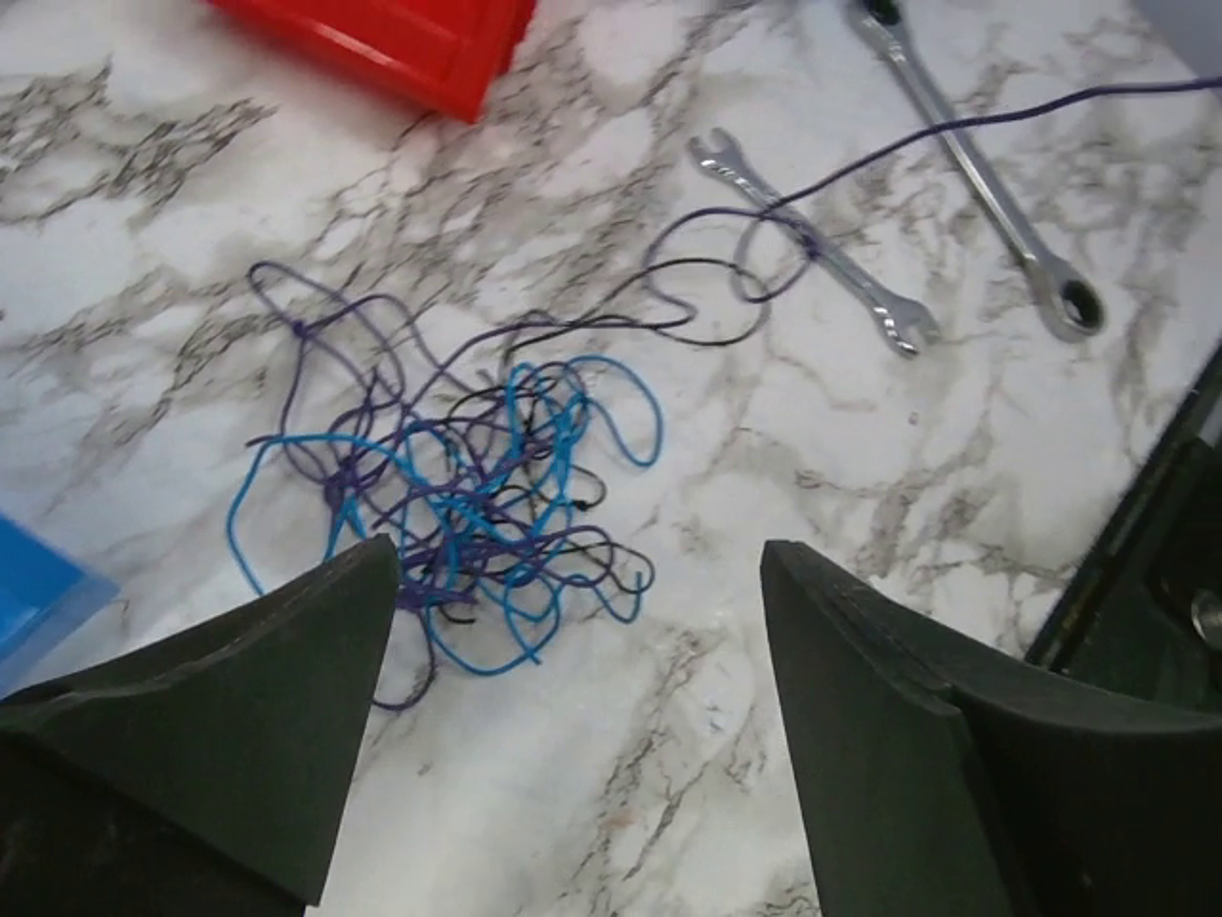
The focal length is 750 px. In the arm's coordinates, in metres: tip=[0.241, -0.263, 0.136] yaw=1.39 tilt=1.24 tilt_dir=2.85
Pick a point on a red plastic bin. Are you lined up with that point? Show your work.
Red plastic bin: pixel (434, 52)
Spot straight below the gripper: (489, 637)
Error right in the picture ≈ -0.040 m
Error up in the picture ≈ 0.203 m
Picture right, in the arm's axes = (cos(yaw), sin(yaw)) = (cos(1.39), sin(1.39)) = (0.180, 0.984)
Picture up, in the arm's axes = (-sin(yaw), cos(yaw)) = (-0.984, 0.180)
Move = error right × picture right + error up × picture up = -0.040 × (0.180, 0.984) + 0.203 × (-0.984, 0.180) = (-0.207, -0.003) m
Target = tip + move = (0.241, -0.263) + (-0.207, -0.003) = (0.034, -0.266) m
Length of the move = √((-0.207)² + (-0.003)²) = 0.207 m
Lined up (within 0.02 m)? 0.207 ≥ 0.02, so no
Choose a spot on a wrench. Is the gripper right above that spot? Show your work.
Wrench: pixel (905, 323)
Spot straight below the gripper: (489, 637)
Error right in the picture ≈ 0.189 m
Error up in the picture ≈ 0.154 m
Picture right, in the arm's axes = (cos(yaw), sin(yaw)) = (cos(1.39), sin(1.39)) = (0.180, 0.984)
Picture up, in the arm's axes = (-sin(yaw), cos(yaw)) = (-0.984, 0.180)
Move = error right × picture right + error up × picture up = 0.189 × (0.180, 0.984) + 0.154 × (-0.984, 0.180) = (-0.118, 0.214) m
Target = tip + move = (0.241, -0.263) + (-0.118, 0.214) = (0.123, -0.049) m
Length of the move = √((-0.118)² + 0.214²) = 0.244 m
Lined up (within 0.02 m)? 0.244 ≥ 0.02, so no
